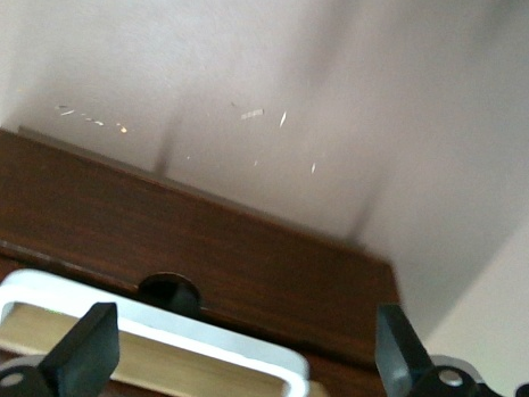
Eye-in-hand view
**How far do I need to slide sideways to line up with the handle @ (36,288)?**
That's 10.6 cm to the left.

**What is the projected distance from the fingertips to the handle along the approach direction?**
About 4.6 cm along the axis.

